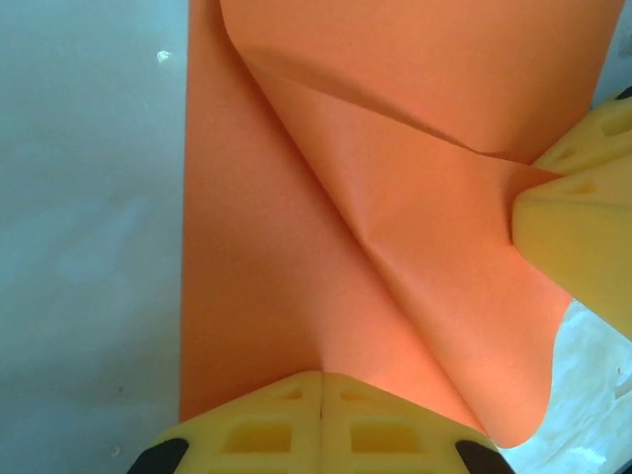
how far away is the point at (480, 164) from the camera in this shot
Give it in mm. 92 mm
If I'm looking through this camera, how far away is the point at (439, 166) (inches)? 3.4 in
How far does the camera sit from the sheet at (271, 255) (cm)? 7.7 cm
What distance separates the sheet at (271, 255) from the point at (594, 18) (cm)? 9.4 cm
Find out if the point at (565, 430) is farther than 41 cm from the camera nope
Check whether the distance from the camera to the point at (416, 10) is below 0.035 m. nope
